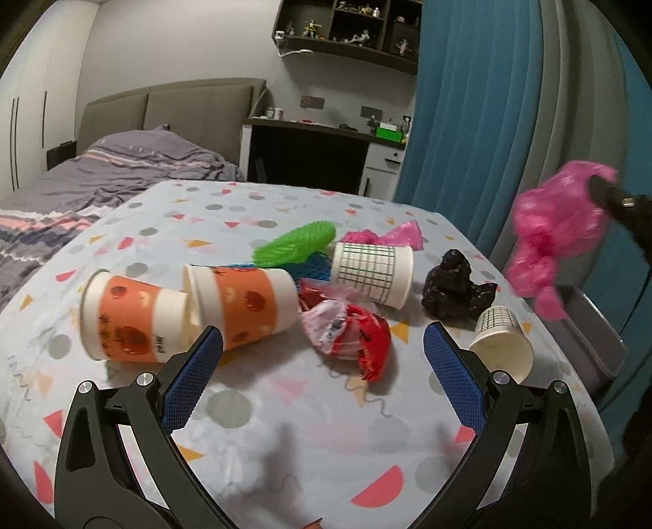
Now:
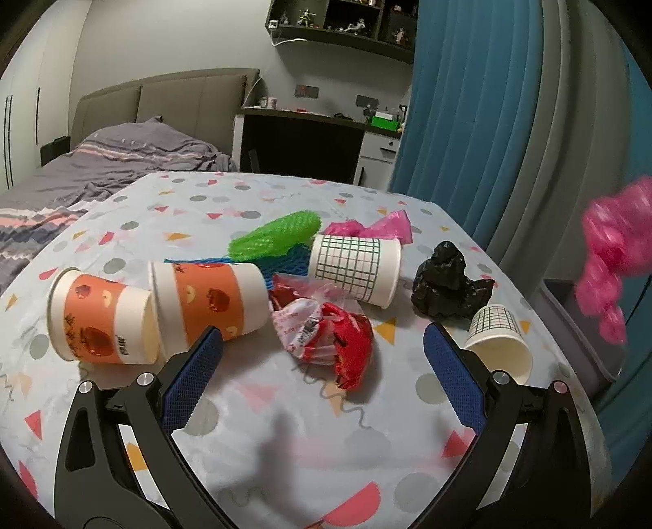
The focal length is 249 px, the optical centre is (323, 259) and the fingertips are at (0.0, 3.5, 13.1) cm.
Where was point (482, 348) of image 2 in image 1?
[486, 347]
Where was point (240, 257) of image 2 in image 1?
[264, 263]
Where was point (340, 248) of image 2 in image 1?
[359, 253]
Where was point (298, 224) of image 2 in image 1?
[317, 233]
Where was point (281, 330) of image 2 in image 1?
[311, 329]
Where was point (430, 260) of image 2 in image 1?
[439, 266]
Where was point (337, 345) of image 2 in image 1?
[363, 341]
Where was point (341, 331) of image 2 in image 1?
[365, 327]
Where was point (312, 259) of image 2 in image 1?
[334, 264]
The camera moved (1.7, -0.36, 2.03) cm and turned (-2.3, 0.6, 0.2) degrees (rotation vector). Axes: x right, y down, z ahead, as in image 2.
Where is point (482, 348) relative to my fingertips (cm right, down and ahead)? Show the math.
In image 1: (486, 347)
Lens distortion: too large to triangulate
Depth ≈ 16.2 cm
Right of the camera ≈ 12.9 cm
Down from the camera ≈ 7.2 cm
From the fingertips = (right, down, depth) - fingertips = (12.9, 7.2, 16.2) - (0.0, 3.5, 13.1) = (12.9, 3.7, 3.1) cm
Between the fingers? no
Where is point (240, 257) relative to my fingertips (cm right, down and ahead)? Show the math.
In image 1: (264, 263)
Lens distortion: too large to triangulate
Depth ≈ 23.3 cm
Right of the camera ≈ -8.1 cm
Down from the camera ≈ -0.2 cm
From the fingertips = (right, down, depth) - fingertips = (-8.1, -0.2, 23.3) - (0.0, 3.5, 13.1) = (-8.1, -3.7, 10.2) cm
Between the fingers? no
